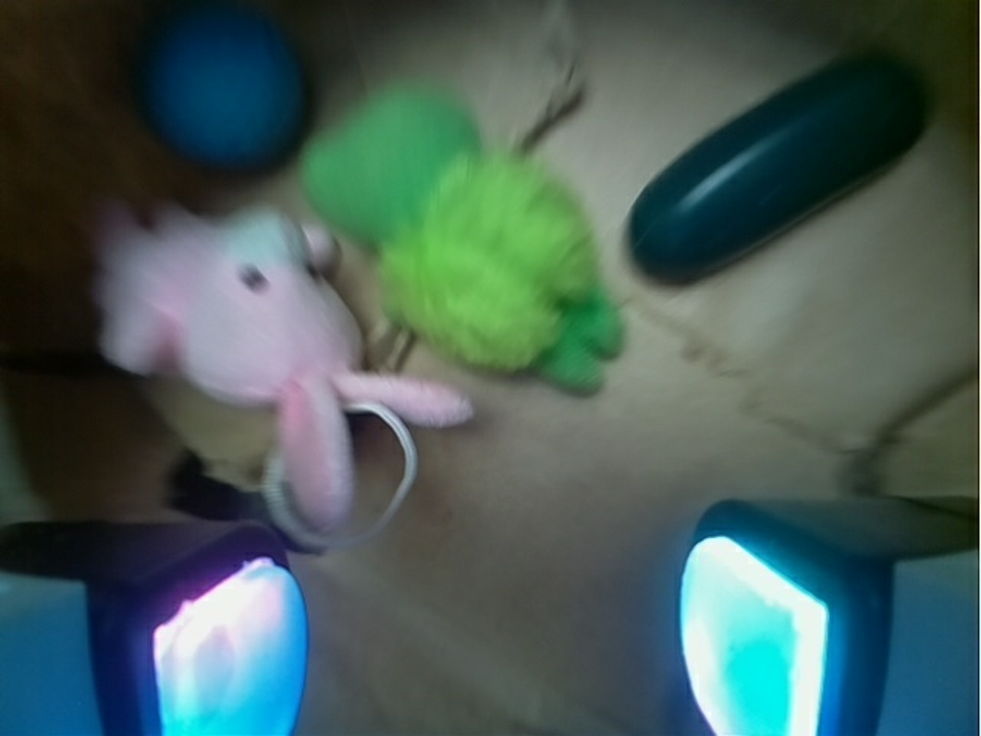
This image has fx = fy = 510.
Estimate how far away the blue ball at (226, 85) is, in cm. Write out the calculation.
Real size ≈ 3.8 cm
Edges: (141, 85), (304, 85)
Size in pixels = 304 − 141 = 163 px
Depth = focal length × real size / size in pixels = 510 × 3.8 / 163 = 11.9 cm
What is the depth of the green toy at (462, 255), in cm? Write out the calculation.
Real size ≈ 4.0 cm
Edges: (407, 326), (534, 163)
Size in pixels = √((534 − 407)² + (326 − 163)²) = 207 px
Depth = focal length × real size / size in pixels = 510 × 4.0 / 207 = 9.9 cm
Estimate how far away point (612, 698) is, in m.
0.125
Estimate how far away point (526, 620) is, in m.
0.129
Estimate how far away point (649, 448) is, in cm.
12.0
